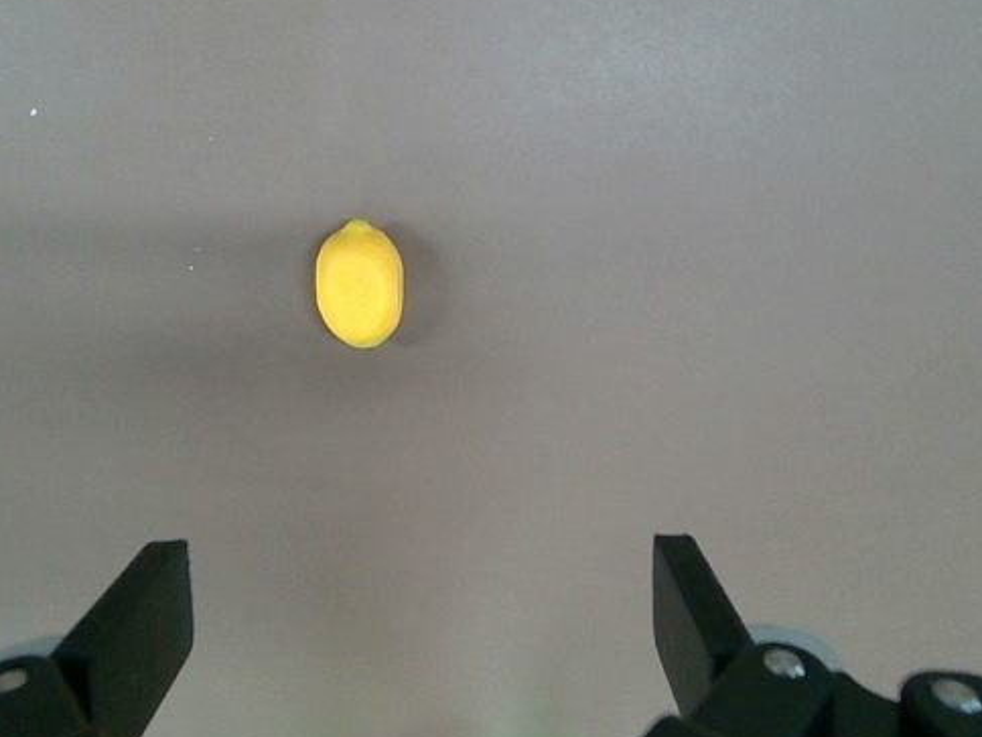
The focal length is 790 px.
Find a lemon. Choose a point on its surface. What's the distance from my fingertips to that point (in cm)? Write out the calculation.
Where the fingertips would meet: at (422, 551), depth ≈ 16.4 cm
Lemon: at (358, 262), depth ≈ 52.8 cm
Forward = object depth - fingertip depth = 52.8 - 16.4 = 36.4 cm
Right of the fingertips ≈ -6.7 cm
Down from the fingertips ≈ -6.1 cm
Distance = √(forward² + right² + down²) = √(36.4² + (-6.7)² + (-6.1)²) = 37.5 cm
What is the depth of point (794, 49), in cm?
55.1
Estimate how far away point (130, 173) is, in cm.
57.9
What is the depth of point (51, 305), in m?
0.598
